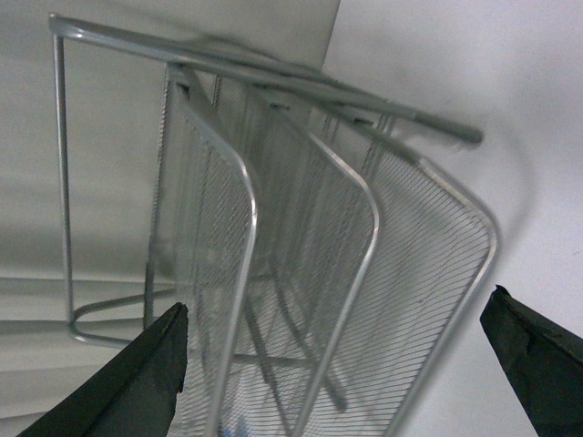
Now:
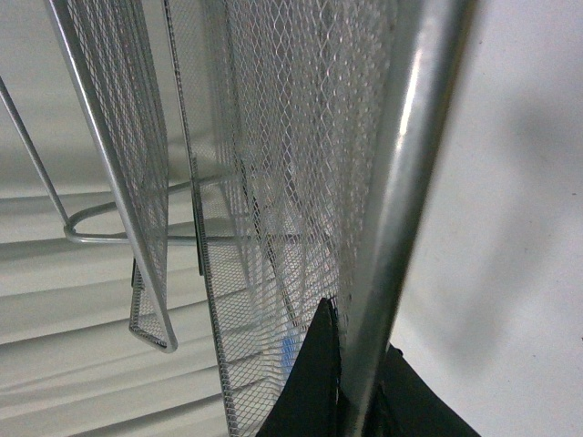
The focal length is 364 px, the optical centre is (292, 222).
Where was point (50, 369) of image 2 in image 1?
out of view
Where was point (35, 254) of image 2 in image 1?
[7, 326]
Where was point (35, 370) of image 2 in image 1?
out of view
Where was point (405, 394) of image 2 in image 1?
on the gripper
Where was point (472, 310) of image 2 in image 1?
out of view
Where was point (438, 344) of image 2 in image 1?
out of view
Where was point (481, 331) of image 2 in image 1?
out of view
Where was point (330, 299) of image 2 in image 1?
on the gripper
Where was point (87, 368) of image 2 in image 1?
out of view
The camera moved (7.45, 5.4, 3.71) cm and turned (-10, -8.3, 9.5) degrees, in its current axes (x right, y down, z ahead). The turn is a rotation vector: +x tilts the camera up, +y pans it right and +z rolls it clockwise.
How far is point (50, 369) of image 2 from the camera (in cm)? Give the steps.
Same point in image 1: out of view, so can't triangulate
Depth ≈ 58.8 cm
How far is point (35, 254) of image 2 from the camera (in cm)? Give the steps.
Same point in image 1: (7, 326)
Lens distortion: small
Without the rotation = (7, 326) rotated by (10, 8.3, -9.5) degrees = (106, 289)
Disparity in x = 106 - 35 = 71 px
Pixels from centre = 106 - 292 = -186 px
Depth = (focal length × move right - pixels from centre × move ahead) / disparity = (364 × 7.45 - (-186) × 3.71) / 71 = (2711.8 - (-690.06)) / 71 = 3401.86 / 71 = 47.9 cm
